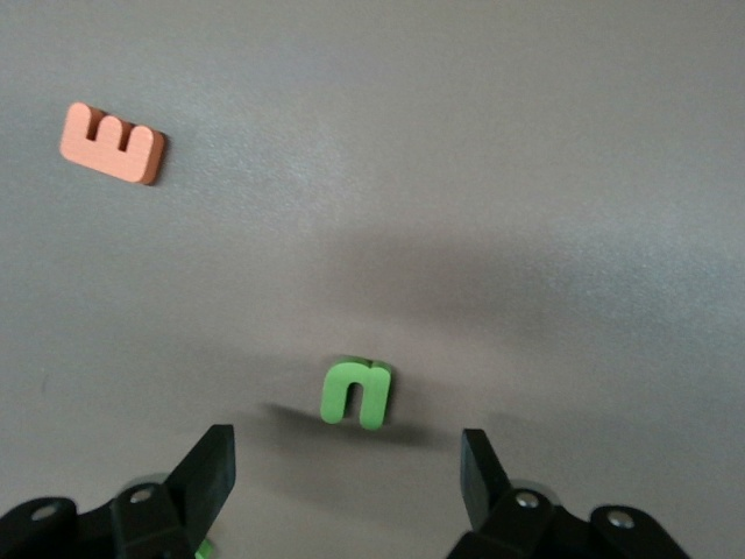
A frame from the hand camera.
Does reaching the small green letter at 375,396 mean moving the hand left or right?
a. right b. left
a. right

